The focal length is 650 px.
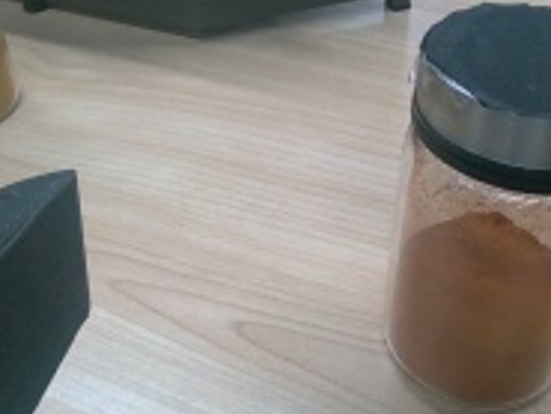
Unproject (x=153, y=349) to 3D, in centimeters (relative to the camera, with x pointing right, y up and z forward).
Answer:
(-4.4, -5.2, 24.2)

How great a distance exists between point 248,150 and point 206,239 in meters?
0.066

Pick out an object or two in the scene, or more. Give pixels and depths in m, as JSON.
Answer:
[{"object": "black-lidded jar", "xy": [507, 204], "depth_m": 0.162}]

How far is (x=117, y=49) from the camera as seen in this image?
0.419 meters

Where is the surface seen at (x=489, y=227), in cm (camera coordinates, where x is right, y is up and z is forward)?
(5.6, -0.5, 16.9)

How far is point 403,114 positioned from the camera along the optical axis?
1.163 ft

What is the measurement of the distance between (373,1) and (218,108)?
0.173 m

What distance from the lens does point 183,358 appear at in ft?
0.784

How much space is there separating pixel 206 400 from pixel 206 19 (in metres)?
0.254

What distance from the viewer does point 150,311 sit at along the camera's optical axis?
256 millimetres

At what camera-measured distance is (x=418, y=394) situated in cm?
22.5

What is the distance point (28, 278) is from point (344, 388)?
0.546 feet

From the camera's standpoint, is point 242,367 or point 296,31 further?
point 296,31

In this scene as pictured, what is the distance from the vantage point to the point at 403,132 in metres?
0.342

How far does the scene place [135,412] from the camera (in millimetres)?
223

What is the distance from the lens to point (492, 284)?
0.179 metres

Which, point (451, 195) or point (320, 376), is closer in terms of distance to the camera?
point (451, 195)

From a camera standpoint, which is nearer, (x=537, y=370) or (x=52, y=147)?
(x=537, y=370)
